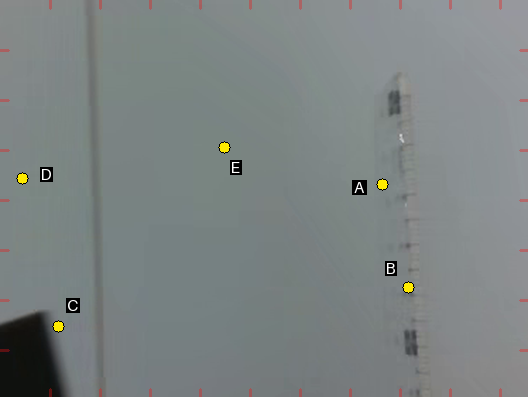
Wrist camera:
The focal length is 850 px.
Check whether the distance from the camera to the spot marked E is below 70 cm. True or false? True.
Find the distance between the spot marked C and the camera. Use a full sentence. The z-distance from the camera to the spot marked C is 54.1 cm.
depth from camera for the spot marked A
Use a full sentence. Relative to the camera, the spot marked A sits at a depth of 44.1 cm.
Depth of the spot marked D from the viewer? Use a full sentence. In camera coordinates, the spot marked D has a depth of 56.8 cm.
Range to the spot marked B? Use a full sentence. Measured from the camera, the spot marked B is 43.0 cm away.
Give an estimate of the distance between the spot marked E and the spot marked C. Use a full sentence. In the real scene, the spot marked E and the spot marked C are separated by 16.4 cm, point to point.
